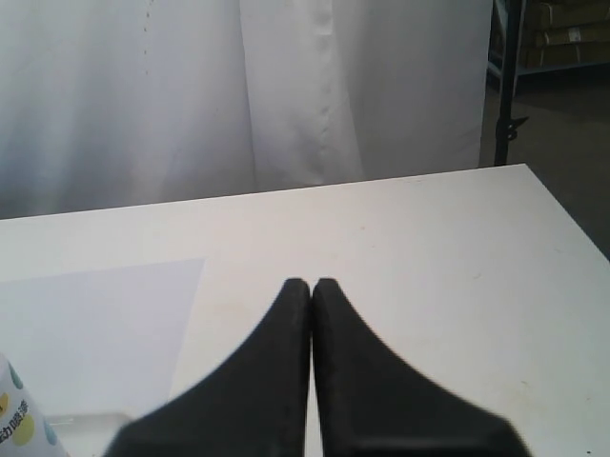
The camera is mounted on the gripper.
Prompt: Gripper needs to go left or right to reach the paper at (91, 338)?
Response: left

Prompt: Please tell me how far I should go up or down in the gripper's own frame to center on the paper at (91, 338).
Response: 20.4 centimetres down

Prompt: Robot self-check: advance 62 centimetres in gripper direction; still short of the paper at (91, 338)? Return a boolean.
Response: false

